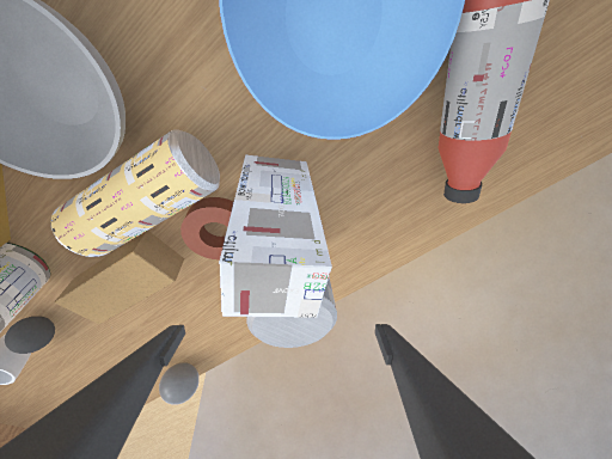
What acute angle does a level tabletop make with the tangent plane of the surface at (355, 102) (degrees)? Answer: 36
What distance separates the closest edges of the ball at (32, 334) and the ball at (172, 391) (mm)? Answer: 150
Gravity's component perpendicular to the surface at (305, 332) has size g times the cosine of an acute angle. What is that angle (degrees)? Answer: 0
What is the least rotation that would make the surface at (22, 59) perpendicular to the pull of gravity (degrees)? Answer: 0
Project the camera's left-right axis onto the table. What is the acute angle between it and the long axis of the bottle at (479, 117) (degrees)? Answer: 80
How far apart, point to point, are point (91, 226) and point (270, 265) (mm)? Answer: 169
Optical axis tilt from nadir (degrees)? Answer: 37
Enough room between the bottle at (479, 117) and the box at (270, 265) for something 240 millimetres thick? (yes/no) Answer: no
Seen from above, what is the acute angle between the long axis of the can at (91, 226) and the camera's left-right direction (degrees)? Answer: 29
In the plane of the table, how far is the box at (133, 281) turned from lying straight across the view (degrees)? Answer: 31
